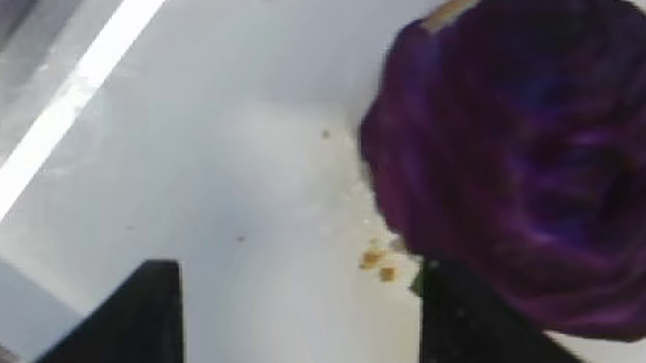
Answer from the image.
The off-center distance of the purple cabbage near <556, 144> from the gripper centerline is 6.0cm right.
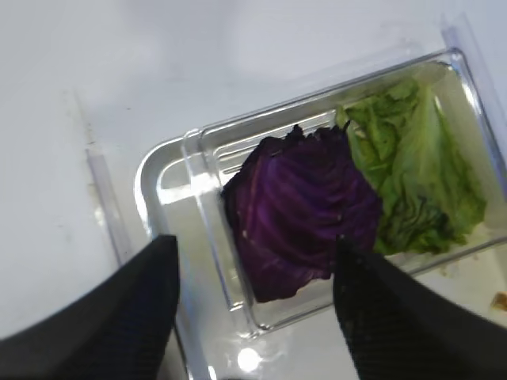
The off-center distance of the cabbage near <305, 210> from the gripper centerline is 3.4cm right.
